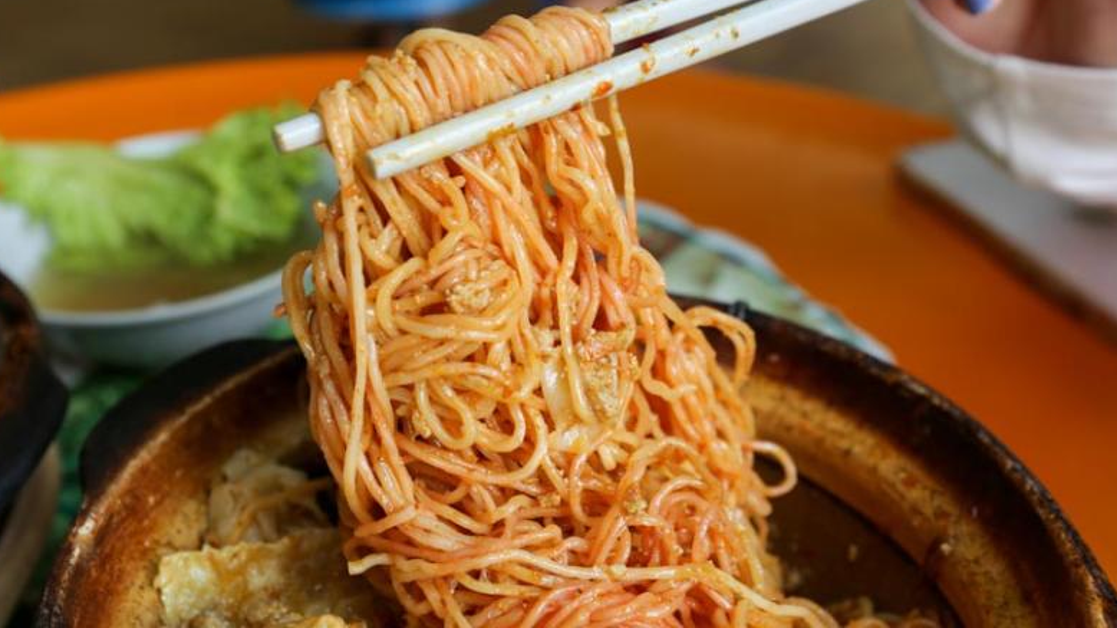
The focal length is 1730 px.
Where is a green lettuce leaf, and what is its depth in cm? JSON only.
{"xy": [158, 196], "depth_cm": 60.4}
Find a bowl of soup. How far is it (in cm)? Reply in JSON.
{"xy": [139, 295], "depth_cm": 58.7}
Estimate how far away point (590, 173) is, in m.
0.424
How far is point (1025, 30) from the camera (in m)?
0.556
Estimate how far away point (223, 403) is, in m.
0.437
